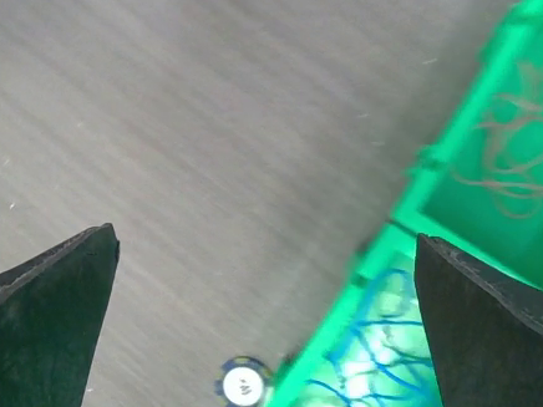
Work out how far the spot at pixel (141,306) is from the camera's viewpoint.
38.4cm

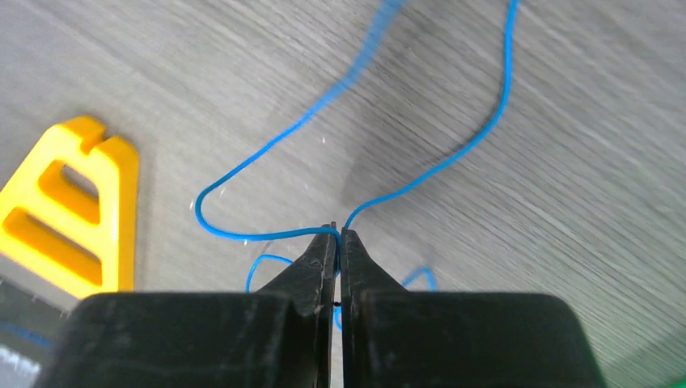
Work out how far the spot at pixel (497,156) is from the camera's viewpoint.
14.0cm

